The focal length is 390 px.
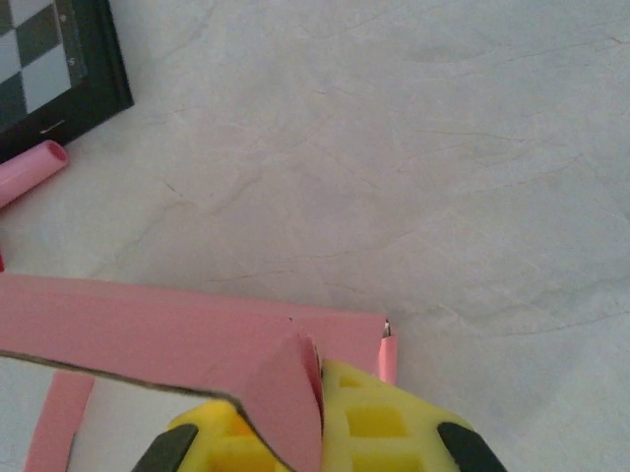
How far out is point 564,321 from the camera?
18.6 cm

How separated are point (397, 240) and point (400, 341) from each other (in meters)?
0.06

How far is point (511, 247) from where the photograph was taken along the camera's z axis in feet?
0.65

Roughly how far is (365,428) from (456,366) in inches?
5.71

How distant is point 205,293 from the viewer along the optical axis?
0.823 feet

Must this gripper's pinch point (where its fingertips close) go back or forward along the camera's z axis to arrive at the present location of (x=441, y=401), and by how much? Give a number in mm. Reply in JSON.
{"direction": "forward", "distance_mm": 105}

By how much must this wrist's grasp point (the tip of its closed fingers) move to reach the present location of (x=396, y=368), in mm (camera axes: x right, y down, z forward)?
(44, 35, 113)

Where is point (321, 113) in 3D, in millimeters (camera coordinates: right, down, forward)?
(7, -79, 246)

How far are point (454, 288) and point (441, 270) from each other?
0.01 meters

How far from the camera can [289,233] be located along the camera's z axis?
0.24 m

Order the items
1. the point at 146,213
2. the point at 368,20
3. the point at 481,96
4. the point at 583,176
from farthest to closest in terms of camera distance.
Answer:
the point at 146,213, the point at 368,20, the point at 481,96, the point at 583,176

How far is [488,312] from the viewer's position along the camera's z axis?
197 mm

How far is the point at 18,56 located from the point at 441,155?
1.030ft

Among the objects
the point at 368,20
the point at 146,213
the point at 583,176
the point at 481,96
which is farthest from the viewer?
the point at 146,213

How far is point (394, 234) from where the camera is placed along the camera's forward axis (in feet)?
0.72

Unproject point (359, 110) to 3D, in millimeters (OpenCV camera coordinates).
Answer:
(30, -78, 238)

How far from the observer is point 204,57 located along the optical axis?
0.28 meters

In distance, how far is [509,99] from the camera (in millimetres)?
211

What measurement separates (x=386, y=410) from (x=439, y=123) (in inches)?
7.46

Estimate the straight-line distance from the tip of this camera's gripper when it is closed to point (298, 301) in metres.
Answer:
0.14

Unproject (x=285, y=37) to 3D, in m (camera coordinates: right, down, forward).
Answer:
(-0.017, -0.137, 0.264)

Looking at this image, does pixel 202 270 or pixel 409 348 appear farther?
pixel 202 270

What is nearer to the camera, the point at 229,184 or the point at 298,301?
the point at 298,301

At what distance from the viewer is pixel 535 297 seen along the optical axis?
0.629 feet

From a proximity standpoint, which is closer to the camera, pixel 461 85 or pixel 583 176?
pixel 583 176

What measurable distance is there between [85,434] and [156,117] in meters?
0.23

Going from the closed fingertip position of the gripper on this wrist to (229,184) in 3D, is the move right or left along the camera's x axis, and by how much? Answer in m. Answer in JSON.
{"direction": "left", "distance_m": 0.055}
